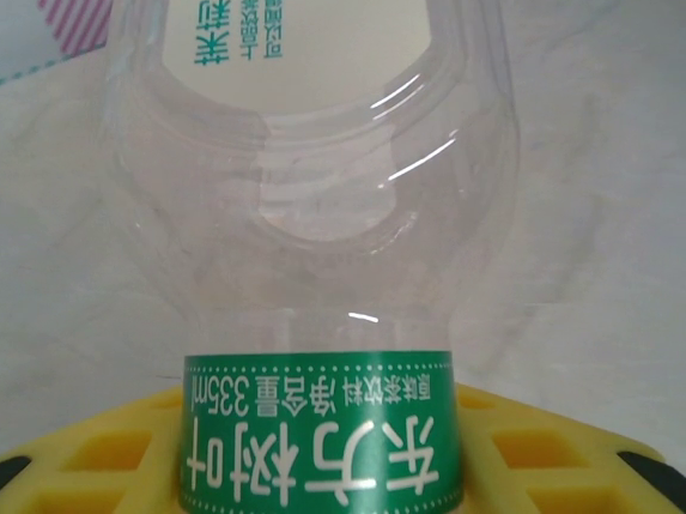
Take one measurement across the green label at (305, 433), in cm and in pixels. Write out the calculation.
Real size ≈ 3.9 cm
Edge pixels: (182, 433), (457, 433)
Apparent size = 457 - 182 = 275 px
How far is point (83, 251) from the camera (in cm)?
26.5
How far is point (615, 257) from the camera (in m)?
0.28
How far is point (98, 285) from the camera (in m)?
0.25
